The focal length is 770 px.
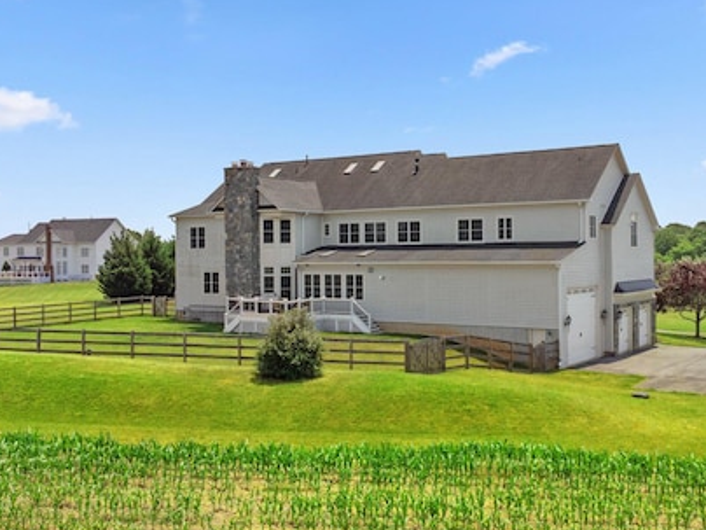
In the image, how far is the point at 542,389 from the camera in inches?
959

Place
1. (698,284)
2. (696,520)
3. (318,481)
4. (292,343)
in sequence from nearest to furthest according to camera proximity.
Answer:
(696,520), (318,481), (292,343), (698,284)

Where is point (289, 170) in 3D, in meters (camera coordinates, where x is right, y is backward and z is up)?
(-4.09, -50.38, 6.11)

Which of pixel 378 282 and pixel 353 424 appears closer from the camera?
pixel 353 424

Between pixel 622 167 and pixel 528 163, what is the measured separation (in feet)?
15.9

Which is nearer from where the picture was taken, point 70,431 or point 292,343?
point 70,431

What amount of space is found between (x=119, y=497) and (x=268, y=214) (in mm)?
28989

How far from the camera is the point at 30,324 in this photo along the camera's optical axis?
46.3 metres

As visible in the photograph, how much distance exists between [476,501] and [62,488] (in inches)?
303

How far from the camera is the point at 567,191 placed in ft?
119

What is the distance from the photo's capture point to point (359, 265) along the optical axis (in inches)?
1548

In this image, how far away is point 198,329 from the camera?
42.9m

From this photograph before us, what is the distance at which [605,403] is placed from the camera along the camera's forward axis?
2293 centimetres

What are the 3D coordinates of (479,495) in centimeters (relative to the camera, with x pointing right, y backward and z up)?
(233, -1420, -424)

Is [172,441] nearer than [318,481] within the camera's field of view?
No

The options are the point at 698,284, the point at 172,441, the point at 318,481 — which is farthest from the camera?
the point at 698,284

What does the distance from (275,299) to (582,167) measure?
16.8m

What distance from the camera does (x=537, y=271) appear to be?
3349 centimetres

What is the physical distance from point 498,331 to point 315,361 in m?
12.2

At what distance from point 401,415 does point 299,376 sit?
15.6 ft

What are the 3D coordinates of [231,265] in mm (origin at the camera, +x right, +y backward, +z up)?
(-6722, -43679, 8)

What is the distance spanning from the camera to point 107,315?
50.6 metres

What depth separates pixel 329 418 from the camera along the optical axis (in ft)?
70.3
